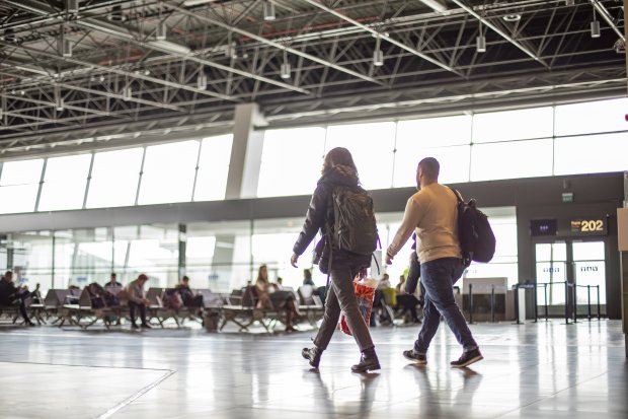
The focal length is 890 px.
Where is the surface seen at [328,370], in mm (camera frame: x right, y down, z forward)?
(105, 1148, 6363)

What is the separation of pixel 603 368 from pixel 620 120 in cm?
1688

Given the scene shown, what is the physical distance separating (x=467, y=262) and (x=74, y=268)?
80.6ft

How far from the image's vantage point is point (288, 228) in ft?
85.3

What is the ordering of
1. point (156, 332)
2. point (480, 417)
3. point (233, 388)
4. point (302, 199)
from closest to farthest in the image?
point (480, 417)
point (233, 388)
point (156, 332)
point (302, 199)

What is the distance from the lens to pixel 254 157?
25.5 m

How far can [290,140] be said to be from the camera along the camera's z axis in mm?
26016

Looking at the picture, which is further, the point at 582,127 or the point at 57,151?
the point at 57,151

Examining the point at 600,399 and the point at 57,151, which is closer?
the point at 600,399

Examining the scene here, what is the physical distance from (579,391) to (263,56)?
18.0 m

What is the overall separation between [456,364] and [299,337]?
7024mm

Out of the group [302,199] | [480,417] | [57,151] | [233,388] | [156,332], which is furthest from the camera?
[57,151]

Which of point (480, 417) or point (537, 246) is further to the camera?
point (537, 246)

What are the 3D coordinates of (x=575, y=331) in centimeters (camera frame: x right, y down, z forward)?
(392, 182, 1336)

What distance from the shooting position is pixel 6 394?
492 centimetres

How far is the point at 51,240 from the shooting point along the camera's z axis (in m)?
29.6

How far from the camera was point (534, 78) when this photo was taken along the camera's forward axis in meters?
21.8

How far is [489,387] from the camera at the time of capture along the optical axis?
5.00 m

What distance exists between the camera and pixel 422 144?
79.8 feet

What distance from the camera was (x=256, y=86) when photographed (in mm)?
24688

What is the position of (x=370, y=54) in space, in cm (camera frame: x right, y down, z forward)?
(141, -389, 2239)

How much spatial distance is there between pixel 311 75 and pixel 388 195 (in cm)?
405

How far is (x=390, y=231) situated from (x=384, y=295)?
18.5 ft
